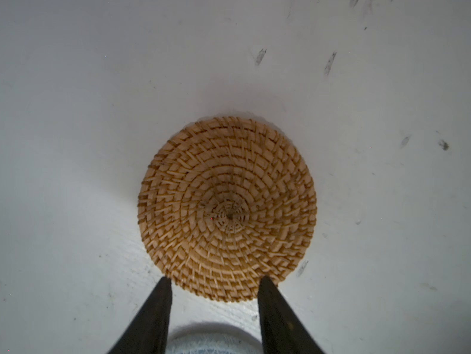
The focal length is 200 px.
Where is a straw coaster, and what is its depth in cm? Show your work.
Pixel: (227, 208)
Opposite edges: (182, 287), (273, 129)
Size in pixels = √((273 − 182)² + (287 − 129)²) = 182 px
Real size ≈ 10.7 cm
Depth = focal length × real size ÷ size in pixels = 200 × 10.7 ÷ 182 = 11.8 cm
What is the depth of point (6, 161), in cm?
12.1
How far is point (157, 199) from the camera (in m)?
0.123
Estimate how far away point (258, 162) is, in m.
0.118
